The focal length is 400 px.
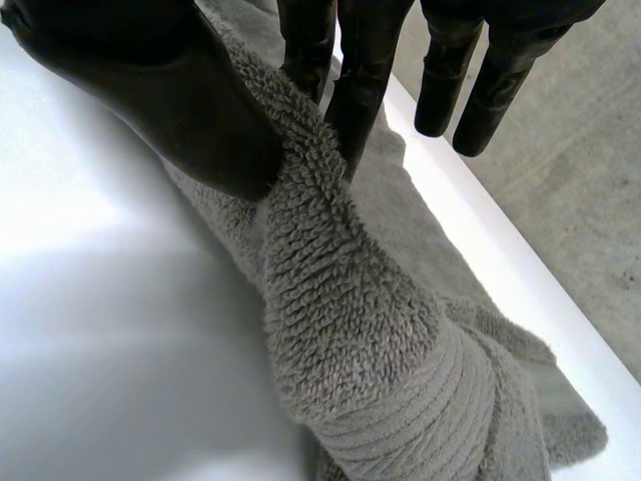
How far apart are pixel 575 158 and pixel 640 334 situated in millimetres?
262

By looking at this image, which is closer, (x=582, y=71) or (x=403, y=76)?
(x=582, y=71)

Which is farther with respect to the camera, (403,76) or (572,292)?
(403,76)

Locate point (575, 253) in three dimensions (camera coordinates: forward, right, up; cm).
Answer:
(58.6, 38.7, -2.4)

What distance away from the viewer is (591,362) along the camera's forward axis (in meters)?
0.479

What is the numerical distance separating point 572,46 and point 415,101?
26.8 centimetres

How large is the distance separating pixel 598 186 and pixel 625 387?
0.900 ft

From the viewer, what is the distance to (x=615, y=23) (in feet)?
1.853

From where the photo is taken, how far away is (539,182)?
0.625m

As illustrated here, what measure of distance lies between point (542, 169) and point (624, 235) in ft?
0.488

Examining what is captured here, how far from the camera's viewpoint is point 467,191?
0.595m

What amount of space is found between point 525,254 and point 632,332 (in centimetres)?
16.8

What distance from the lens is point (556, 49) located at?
0.615 m

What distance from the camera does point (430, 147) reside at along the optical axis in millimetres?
624

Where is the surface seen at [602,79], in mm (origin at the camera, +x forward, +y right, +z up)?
(572, 418, 231)

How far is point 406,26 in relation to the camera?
0.811m

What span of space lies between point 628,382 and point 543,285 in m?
0.155

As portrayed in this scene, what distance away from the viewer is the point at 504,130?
0.665 metres

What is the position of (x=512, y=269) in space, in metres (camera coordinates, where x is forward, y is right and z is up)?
(0.511, 0.254, -0.041)

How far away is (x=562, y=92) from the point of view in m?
0.607
